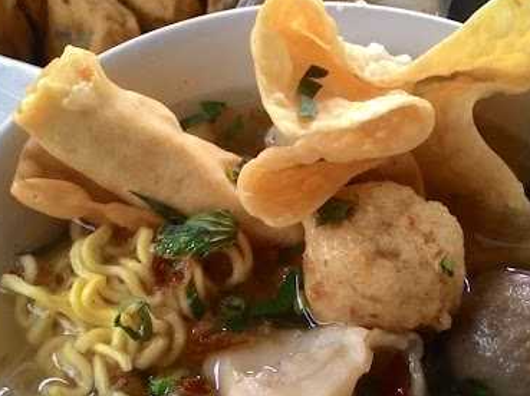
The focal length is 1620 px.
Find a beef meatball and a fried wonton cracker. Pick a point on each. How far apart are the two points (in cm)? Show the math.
Beef meatball: pixel (529, 340), depth ≈ 38.8 cm
Fried wonton cracker: pixel (391, 116), depth ≈ 36.1 cm
Offset across the image ≈ 6.1 cm
Depth offset = 38.8 − 36.1 = 2.7 cm
Total distance = √(offset across the image² + depth offset²) = √(6.1² + 2.7²) = 6.7 cm
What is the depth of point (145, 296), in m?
0.404
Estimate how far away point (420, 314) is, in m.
0.379
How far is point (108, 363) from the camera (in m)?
0.404
